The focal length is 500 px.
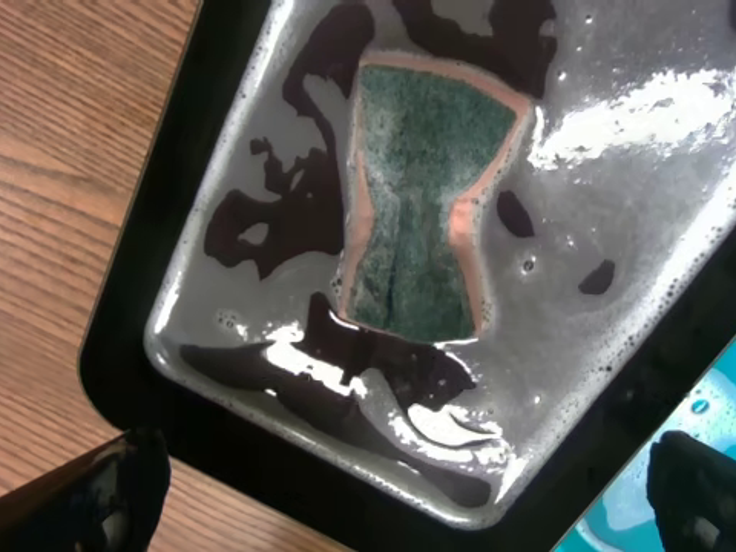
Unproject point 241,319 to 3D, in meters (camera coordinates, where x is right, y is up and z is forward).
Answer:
(-0.052, -0.018, 0.210)

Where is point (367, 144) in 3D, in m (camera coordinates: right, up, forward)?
(0.000, 0.043, 0.163)

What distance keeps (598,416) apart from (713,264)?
6.9 centimetres

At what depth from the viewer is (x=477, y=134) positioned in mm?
149

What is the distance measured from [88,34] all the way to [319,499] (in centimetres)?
20.2

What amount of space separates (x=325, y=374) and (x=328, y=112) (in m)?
0.104

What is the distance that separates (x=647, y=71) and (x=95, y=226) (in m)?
0.220

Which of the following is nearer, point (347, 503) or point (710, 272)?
point (710, 272)

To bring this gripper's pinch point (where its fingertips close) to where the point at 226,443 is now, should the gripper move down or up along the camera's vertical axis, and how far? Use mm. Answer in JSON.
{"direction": "down", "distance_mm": 35}

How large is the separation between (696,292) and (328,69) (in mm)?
151

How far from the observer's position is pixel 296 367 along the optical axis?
0.696 feet

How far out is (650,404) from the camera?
0.531 ft

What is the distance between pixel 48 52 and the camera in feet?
0.661

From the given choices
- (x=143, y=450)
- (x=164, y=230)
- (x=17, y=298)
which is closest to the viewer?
(x=143, y=450)

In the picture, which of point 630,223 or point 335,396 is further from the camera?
point 335,396

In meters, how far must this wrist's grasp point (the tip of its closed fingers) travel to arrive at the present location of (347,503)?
0.131

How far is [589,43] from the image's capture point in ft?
0.512

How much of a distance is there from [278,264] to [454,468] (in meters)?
0.115

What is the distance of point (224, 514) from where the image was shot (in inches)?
9.96

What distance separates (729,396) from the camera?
185 mm

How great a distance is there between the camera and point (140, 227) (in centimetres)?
18.0

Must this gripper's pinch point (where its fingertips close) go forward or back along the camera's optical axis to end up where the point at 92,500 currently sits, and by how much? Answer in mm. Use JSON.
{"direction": "back", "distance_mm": 18}

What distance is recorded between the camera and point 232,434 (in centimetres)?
21.5

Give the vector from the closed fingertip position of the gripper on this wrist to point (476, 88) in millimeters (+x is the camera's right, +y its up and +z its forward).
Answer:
(25, 90, 52)

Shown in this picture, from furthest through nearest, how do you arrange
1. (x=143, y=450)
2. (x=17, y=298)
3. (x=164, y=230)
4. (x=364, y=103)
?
1. (x=17, y=298)
2. (x=164, y=230)
3. (x=364, y=103)
4. (x=143, y=450)

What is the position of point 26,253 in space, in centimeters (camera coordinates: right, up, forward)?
(-14.9, 1.0, 23.0)

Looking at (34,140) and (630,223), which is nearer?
(630,223)
